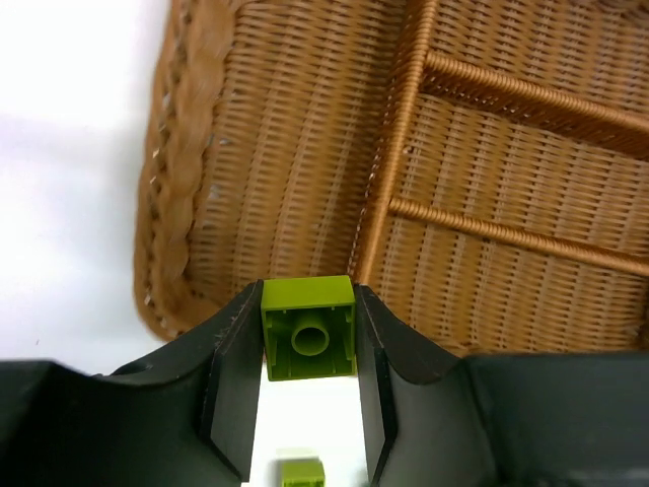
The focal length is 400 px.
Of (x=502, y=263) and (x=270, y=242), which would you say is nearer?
(x=270, y=242)

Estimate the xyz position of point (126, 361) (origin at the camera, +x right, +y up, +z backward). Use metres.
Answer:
(-0.140, -0.082, -0.274)

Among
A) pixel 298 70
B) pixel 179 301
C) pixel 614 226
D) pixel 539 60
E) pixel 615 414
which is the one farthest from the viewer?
pixel 614 226

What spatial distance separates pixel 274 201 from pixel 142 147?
92 mm

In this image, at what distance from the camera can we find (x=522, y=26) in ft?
0.899

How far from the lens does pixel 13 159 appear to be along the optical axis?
24.6 cm

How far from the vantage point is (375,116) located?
10.68 inches

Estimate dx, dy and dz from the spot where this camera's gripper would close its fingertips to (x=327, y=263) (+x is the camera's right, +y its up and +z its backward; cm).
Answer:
(0.6, 0.5, -13.1)

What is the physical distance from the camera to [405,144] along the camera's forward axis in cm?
27.7

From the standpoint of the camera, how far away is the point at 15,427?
0.033m

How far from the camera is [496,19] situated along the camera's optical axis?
271 millimetres

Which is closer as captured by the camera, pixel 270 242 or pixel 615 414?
pixel 615 414

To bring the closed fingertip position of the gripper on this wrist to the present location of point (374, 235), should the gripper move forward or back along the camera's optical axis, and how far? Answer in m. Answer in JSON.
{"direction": "forward", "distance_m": 0.077}

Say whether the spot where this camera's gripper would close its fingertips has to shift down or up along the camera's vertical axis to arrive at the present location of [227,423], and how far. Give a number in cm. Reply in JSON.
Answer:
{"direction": "down", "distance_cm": 2.1}

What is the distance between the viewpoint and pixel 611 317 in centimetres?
32.2

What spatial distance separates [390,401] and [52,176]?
27.0 centimetres

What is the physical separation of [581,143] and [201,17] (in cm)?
27.5

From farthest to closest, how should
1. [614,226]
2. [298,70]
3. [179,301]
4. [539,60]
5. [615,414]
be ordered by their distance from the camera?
[614,226] > [539,60] > [298,70] > [179,301] > [615,414]

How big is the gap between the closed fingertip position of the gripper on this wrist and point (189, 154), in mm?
126

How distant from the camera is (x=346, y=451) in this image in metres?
0.309

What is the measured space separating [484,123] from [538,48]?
6.4cm

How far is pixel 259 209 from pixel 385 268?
0.325 feet

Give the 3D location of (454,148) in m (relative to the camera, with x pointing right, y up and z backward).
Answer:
(0.091, 0.069, -0.285)

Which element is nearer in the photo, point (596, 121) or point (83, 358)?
point (596, 121)

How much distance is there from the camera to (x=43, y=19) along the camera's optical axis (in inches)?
9.38

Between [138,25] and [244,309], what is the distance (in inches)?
8.83

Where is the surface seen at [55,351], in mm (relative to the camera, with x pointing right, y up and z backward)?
(-185, -73, -266)
